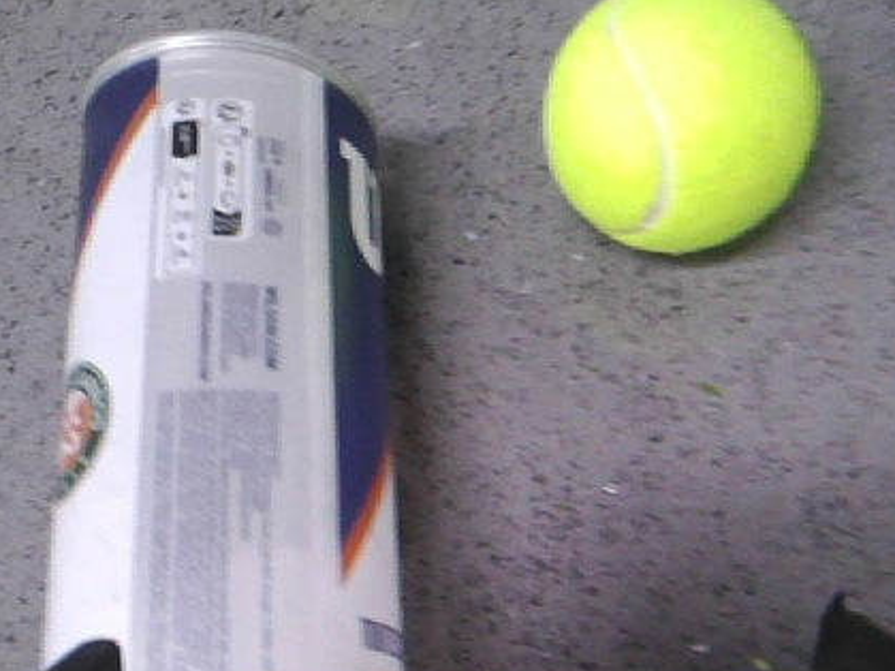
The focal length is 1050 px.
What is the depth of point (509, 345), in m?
0.287
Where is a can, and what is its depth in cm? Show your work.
Pixel: (227, 503)
Endpoints: (56, 506), (391, 487)
Apparent size = √((391 − 56)² + (506 − 487)²) = 336 px
Actual size ≈ 6.9 cm
Depth = focal length × actual size ÷ apparent size = 1050 × 6.9 ÷ 336 = 21.6 cm
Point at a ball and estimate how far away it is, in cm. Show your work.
Pixel: (682, 99)
Endpoints: (585, 17), (777, 208)
Apparent size = √((777 − 585)² + (208 − 17)²) = 271 px
Actual size ≈ 6.7 cm
Depth = focal length × actual size ÷ apparent size = 1050 × 6.7 ÷ 271 = 26.0 cm
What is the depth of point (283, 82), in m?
0.248
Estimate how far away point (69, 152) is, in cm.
33.5
